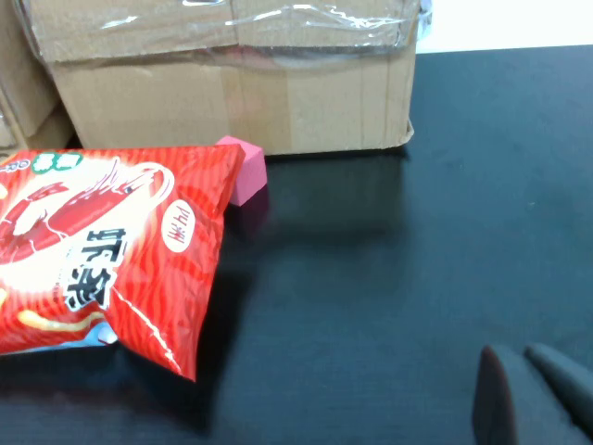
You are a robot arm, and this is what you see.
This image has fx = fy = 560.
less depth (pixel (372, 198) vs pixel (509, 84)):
pixel (372, 198)
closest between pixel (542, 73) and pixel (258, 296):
pixel (258, 296)
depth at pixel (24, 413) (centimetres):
32.0
